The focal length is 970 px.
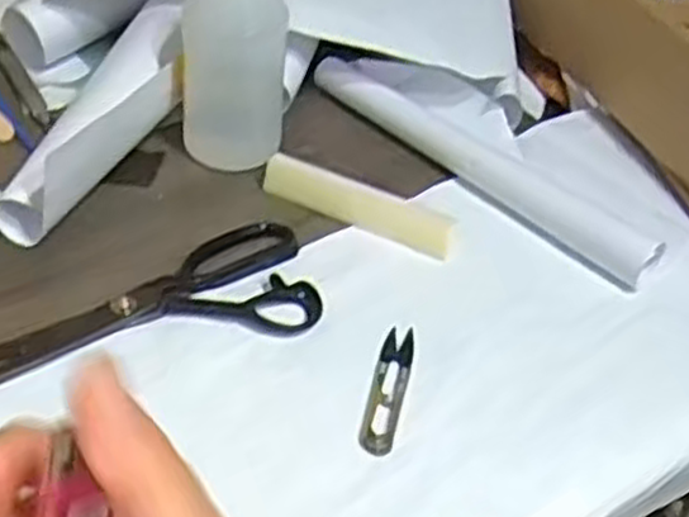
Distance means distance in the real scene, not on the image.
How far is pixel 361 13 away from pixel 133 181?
0.248 m

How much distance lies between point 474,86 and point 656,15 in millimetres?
147

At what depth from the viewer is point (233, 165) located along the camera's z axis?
76.2cm

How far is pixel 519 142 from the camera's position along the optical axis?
2.548 ft

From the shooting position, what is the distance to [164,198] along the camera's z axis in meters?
0.723

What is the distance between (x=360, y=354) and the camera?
0.629 meters

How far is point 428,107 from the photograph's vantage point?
2.580 ft

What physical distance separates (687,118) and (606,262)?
15.0 cm

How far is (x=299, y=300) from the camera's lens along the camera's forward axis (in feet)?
2.083

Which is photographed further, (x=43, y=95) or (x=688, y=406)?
(x=43, y=95)

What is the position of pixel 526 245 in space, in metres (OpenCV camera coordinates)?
(0.132, -0.010, 0.710)

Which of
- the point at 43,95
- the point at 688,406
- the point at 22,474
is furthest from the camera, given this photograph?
the point at 43,95

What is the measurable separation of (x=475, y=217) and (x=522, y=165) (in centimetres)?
7.0

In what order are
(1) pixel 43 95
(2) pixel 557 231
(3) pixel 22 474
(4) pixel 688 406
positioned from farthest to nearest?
(1) pixel 43 95 → (2) pixel 557 231 → (4) pixel 688 406 → (3) pixel 22 474

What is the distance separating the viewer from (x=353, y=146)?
2.619 feet

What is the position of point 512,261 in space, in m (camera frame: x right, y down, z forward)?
(0.120, 0.002, 0.700)

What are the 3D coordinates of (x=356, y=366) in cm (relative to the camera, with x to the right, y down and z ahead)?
(0.8, 7.1, 63.1)

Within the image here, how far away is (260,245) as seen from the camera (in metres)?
0.677

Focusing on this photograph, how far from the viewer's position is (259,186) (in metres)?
0.736

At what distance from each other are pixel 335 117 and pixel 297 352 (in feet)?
0.850

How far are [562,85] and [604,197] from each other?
0.611ft

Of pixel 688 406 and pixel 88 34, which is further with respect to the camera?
pixel 88 34

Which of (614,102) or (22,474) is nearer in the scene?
(22,474)
